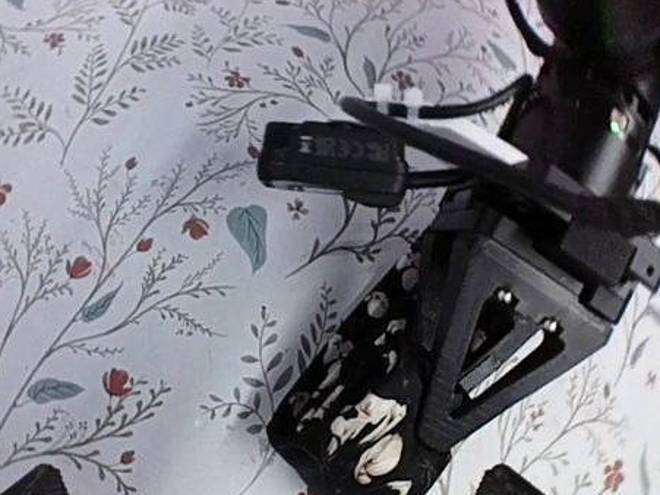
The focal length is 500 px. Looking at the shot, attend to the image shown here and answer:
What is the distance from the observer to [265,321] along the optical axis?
0.211m

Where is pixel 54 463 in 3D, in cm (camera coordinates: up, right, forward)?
(-8.4, -10.4, 15.9)

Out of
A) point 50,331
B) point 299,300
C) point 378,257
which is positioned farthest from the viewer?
point 378,257

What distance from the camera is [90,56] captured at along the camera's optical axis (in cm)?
24.6

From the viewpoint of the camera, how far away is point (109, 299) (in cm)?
19.4

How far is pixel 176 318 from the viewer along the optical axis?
0.200 metres

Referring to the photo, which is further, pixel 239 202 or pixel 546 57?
pixel 239 202

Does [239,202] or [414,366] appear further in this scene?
[239,202]

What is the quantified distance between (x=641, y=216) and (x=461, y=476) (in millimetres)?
142

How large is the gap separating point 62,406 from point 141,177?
0.365 feet

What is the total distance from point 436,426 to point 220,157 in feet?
0.523

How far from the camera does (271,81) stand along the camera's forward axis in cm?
27.2

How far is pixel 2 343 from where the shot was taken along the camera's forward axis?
0.172m

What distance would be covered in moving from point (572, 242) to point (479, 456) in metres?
0.119

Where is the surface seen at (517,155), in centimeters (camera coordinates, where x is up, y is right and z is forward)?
(3.1, 6.4, 16.1)

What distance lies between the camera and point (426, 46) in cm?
32.8

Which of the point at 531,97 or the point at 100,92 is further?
the point at 100,92

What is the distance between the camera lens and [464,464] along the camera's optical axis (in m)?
0.207

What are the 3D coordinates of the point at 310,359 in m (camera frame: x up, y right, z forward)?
(-0.048, -0.008, 0.209)

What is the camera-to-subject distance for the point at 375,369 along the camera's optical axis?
183mm

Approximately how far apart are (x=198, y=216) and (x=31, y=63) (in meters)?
0.140

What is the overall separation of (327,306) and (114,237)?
3.93 inches

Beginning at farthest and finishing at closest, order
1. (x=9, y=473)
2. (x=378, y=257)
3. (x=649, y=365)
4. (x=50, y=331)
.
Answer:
1. (x=649, y=365)
2. (x=378, y=257)
3. (x=50, y=331)
4. (x=9, y=473)
